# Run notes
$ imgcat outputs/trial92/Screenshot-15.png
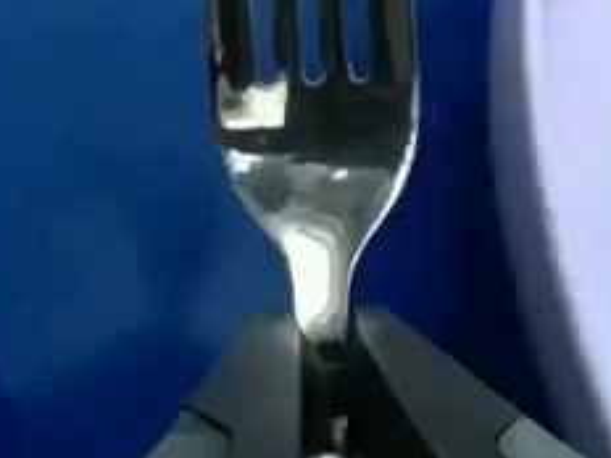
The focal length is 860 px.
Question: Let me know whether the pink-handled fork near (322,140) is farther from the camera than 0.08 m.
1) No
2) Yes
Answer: 2

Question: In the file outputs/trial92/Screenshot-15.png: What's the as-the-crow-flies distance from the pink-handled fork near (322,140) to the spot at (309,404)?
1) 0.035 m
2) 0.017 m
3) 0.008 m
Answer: 1

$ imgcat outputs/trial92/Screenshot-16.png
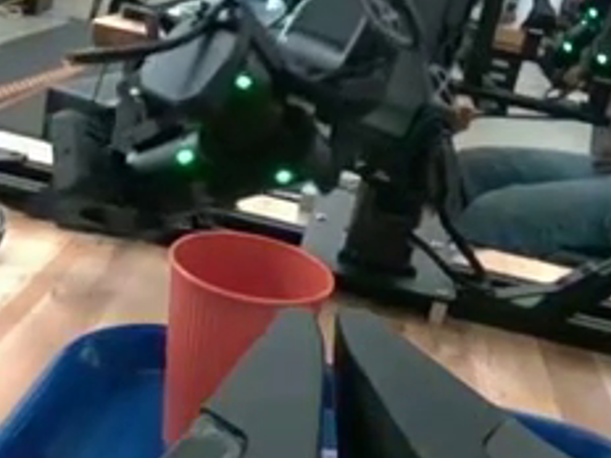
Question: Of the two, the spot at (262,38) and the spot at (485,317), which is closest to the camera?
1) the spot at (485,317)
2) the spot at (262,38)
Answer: 2

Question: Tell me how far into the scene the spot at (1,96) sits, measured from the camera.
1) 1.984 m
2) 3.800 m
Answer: 2

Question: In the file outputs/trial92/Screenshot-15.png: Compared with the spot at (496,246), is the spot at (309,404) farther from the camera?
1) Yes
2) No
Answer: 2

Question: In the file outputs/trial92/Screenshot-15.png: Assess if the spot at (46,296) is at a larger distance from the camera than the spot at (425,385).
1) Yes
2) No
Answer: 1

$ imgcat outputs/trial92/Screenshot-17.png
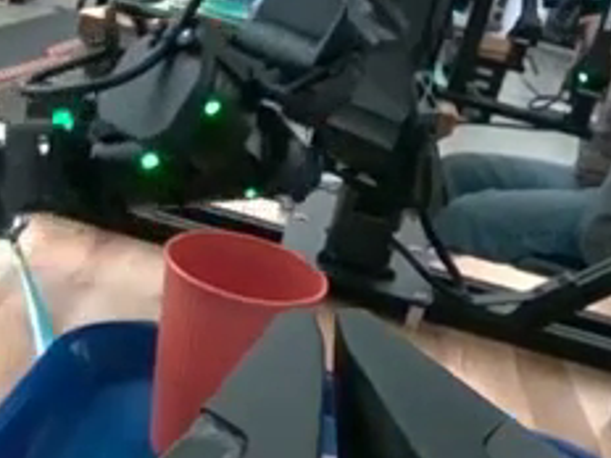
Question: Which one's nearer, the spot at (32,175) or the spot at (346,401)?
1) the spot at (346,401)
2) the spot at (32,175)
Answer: 1

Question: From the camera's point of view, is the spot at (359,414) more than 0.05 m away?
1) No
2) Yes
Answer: 2

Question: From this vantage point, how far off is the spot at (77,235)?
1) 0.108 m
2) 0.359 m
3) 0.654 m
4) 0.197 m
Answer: 3

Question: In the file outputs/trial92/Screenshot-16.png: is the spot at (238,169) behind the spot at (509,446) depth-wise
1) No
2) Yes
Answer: 2

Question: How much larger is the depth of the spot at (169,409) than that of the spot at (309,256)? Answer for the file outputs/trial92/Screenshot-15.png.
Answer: 0.023 m.

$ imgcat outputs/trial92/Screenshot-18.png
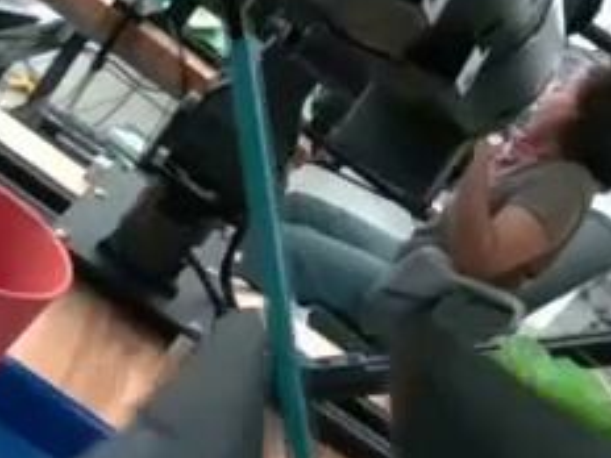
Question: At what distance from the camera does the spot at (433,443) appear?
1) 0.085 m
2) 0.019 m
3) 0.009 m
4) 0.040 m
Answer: 1

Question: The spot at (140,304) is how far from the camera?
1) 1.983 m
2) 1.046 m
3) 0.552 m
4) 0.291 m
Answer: 3

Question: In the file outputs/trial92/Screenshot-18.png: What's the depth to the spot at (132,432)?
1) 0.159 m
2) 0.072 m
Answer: 2

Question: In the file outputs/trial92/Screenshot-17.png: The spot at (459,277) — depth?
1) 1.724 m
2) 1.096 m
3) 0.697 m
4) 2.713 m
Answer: 3

